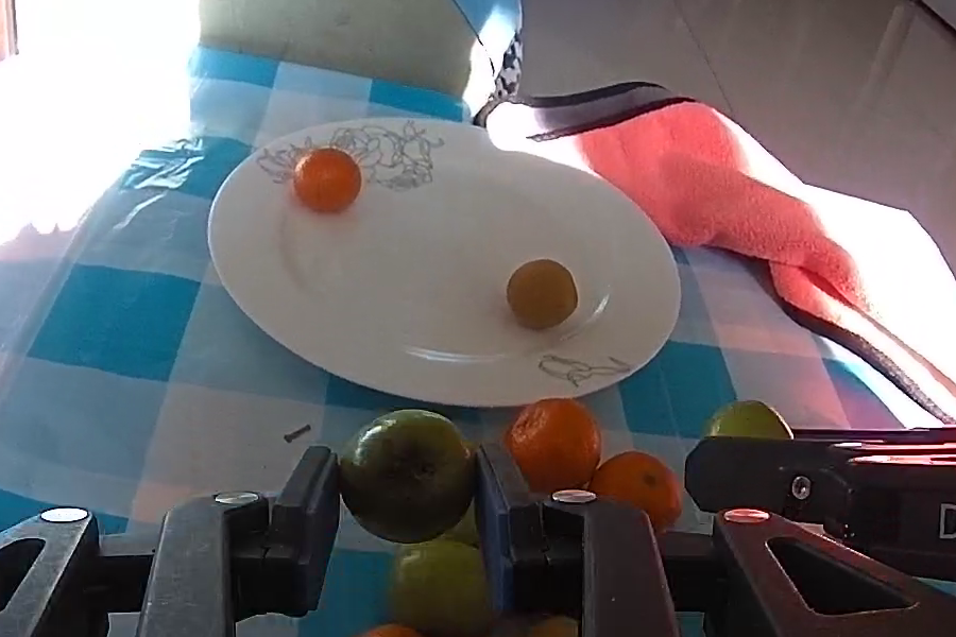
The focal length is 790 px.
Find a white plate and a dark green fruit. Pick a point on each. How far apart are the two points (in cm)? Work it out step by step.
White plate: at (412, 305), depth ≈ 32.1 cm
Dark green fruit: at (406, 474), depth ≈ 14.1 cm
Difference across the image ≈ 2.4 cm
Depth difference = 32.1 − 14.1 = 18.0 cm
Straight-line distance = √(difference across the image² + depth difference²) = √(2.4² + 18.0²) = 18.2 cm
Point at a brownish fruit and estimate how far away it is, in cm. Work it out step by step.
Position in the image: (541, 293)
Edge pixels: (510, 310), (573, 278)
Size in the image = √((573 − 510)² + (310 − 278)²) = 71 px
Real size ≈ 2.8 cm
Depth = focal length × real size / size in the image = 790 × 2.8 / 71 = 31.2 cm
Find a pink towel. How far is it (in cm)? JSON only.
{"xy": [739, 207], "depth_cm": 37.1}
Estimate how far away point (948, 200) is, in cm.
133.0
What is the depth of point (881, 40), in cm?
200.6
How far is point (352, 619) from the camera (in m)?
0.215
